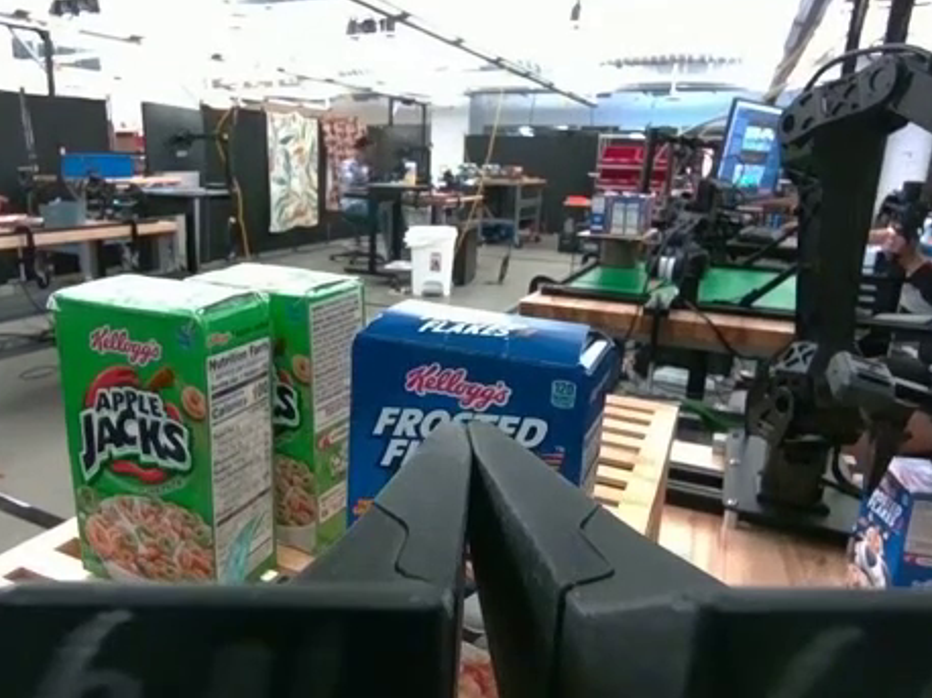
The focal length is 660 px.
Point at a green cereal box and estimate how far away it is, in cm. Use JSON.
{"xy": [165, 340], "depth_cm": 23.6}
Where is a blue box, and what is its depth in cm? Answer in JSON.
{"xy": [454, 363], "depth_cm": 19.6}
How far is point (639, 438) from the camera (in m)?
0.441
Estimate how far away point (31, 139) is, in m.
4.518
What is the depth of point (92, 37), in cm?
493.3
